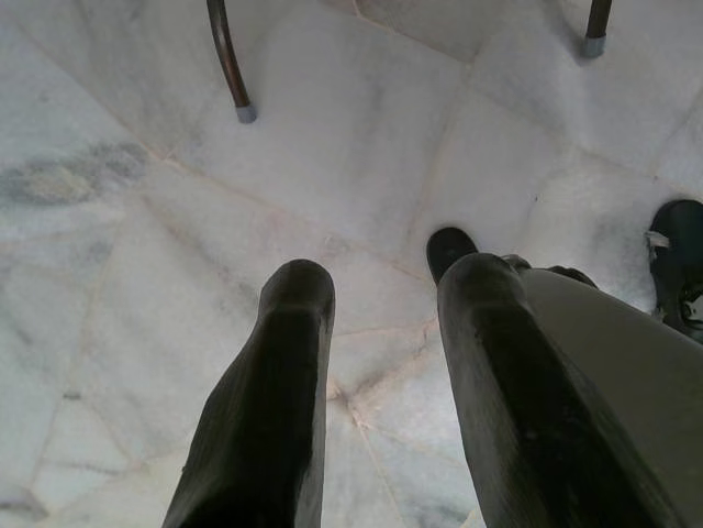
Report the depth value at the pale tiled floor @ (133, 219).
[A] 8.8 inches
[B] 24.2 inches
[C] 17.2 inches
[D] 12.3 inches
B
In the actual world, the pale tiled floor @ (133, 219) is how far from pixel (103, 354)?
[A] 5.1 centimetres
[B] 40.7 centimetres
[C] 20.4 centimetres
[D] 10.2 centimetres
C
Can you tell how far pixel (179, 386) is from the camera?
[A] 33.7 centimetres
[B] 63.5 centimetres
B
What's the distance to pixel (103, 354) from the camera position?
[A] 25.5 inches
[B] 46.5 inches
A
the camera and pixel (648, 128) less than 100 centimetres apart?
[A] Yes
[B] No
A
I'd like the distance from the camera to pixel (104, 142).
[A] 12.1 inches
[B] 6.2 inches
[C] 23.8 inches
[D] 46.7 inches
C
